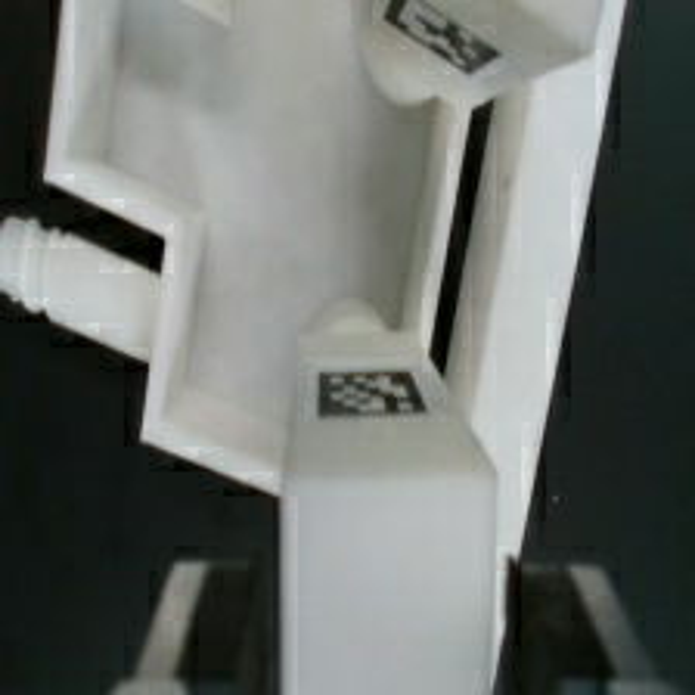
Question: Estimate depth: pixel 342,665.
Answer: 65 millimetres

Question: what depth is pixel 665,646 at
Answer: 180 millimetres

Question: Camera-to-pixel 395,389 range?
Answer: 87 millimetres

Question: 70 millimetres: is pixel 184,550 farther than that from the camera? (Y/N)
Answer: Y

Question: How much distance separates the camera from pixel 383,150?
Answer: 153 millimetres

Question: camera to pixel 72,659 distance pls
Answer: 165 millimetres

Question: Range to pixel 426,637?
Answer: 66 millimetres

